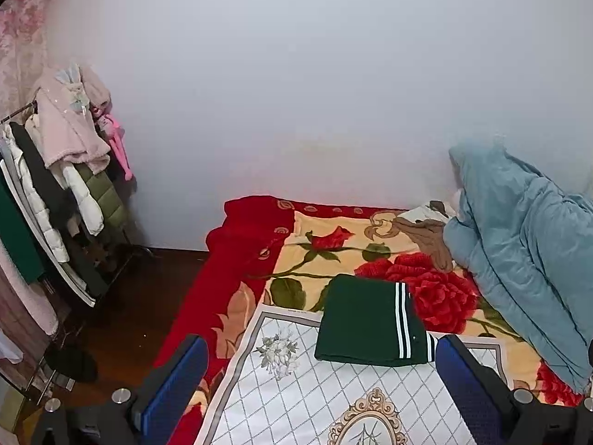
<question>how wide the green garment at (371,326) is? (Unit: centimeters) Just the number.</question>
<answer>30.5</answer>
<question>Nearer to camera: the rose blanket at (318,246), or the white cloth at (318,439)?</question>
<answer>white cloth</answer>
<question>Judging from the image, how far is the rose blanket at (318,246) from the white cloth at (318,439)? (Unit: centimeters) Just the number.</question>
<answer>71.9</answer>
